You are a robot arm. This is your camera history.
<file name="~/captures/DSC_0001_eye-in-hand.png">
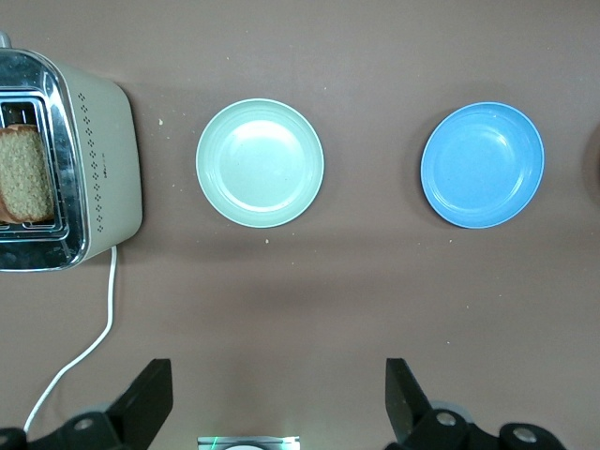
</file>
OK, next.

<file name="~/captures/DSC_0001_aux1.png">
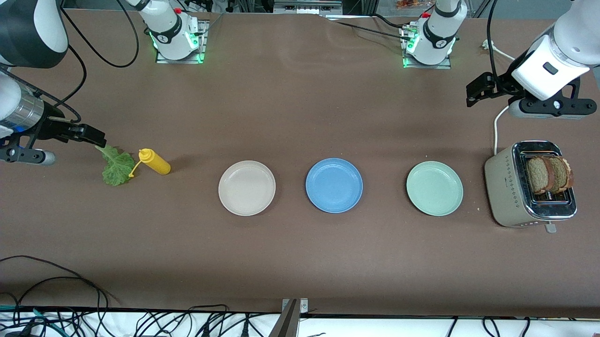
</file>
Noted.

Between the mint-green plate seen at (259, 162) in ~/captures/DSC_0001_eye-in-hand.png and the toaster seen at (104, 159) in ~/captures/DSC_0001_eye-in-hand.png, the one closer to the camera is the toaster.
